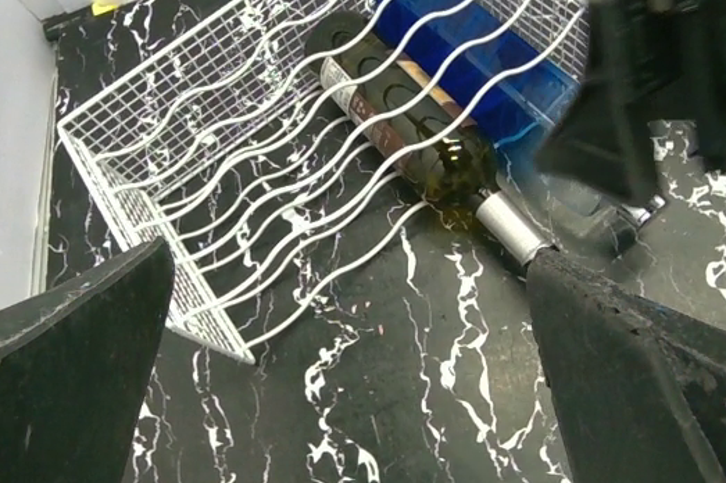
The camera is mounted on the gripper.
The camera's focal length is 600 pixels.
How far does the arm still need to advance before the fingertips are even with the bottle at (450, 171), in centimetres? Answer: The bottle at (450, 171) is 22.2 cm ahead.
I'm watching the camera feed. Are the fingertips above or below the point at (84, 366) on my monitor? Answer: In the photo, the fingertips are above the point at (84, 366).
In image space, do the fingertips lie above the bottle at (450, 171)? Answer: No.
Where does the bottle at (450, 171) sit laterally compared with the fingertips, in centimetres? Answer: It comes to 7.6 cm right.
